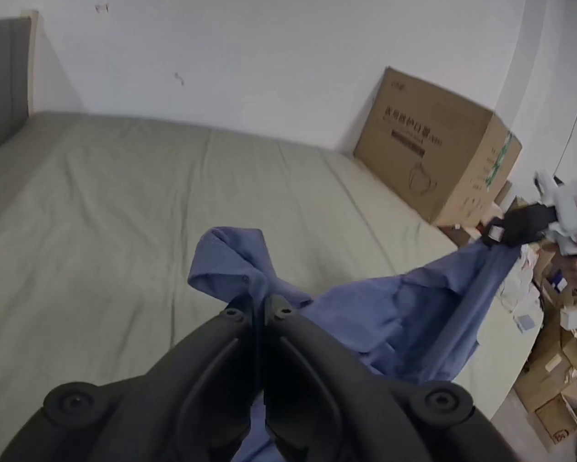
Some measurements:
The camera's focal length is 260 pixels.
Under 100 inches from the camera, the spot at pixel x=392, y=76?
Yes
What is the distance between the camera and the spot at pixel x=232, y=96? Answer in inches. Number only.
35
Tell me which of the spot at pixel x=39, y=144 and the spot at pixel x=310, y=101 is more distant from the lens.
spot at pixel x=310, y=101
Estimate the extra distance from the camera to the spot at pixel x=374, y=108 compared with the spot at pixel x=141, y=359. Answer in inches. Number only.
36
